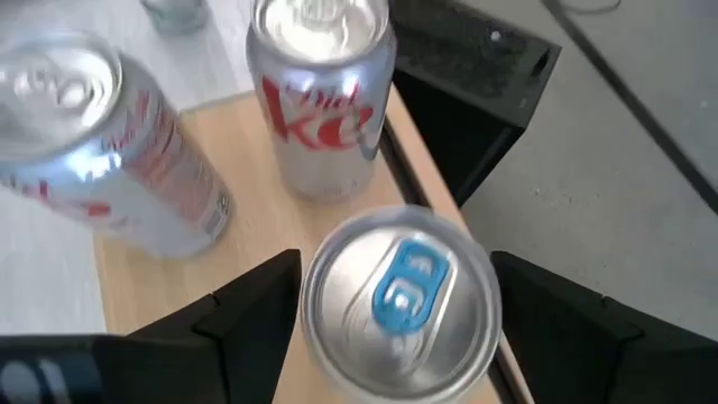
The gap from the gripper tips to the blue-and-silver can seen at (398,302) is around 2.4 centimeters.
